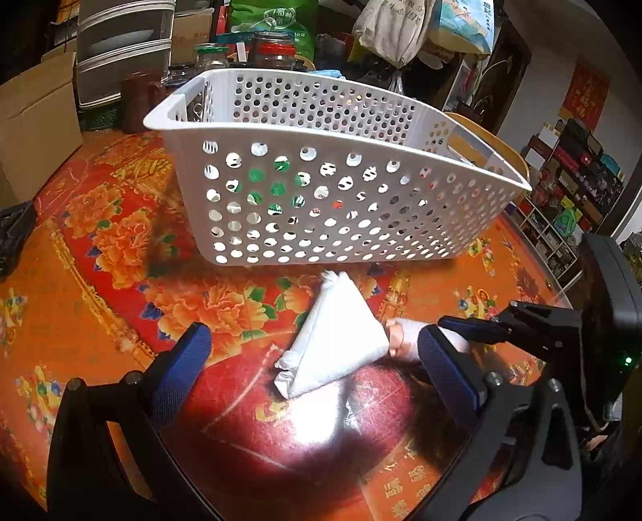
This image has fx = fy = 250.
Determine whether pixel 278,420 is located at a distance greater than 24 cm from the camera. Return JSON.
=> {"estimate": false}
